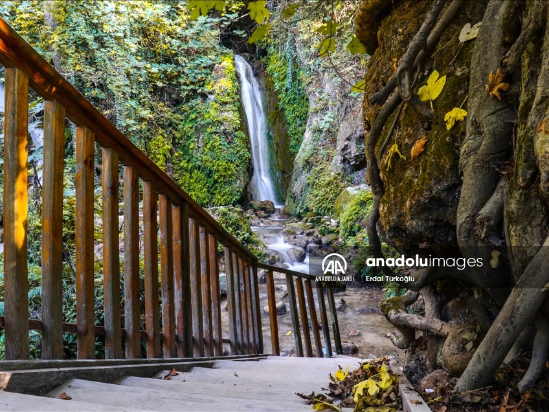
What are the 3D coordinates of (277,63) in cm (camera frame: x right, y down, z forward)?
(10, -491, 1460)

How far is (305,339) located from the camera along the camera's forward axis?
14.2ft

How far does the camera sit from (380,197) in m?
2.43

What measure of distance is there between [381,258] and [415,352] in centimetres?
62

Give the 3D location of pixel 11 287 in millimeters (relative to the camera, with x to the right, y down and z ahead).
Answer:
(-755, 233, 1231)

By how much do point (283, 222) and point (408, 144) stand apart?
32.5 ft

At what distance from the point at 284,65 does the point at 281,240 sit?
7025mm

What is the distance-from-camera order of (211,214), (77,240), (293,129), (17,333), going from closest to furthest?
(17,333) → (77,240) → (211,214) → (293,129)

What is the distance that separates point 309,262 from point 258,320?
5.50m

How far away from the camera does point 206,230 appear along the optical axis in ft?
9.38

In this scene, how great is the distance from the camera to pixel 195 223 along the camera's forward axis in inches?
105

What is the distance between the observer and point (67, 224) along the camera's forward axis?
4875mm

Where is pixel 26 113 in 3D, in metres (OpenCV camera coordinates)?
(-0.78, -0.29, 1.34)

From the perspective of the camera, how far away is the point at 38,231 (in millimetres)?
4873

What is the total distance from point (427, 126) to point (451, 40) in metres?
0.41

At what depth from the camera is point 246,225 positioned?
9528mm

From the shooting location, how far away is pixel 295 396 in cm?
153

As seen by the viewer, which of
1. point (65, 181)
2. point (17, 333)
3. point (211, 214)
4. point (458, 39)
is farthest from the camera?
point (211, 214)

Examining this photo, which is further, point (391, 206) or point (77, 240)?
point (391, 206)

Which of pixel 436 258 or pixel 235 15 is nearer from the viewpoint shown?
pixel 436 258

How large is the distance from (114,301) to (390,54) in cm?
191

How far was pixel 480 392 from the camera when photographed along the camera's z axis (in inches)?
62.1

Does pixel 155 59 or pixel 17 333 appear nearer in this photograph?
pixel 17 333
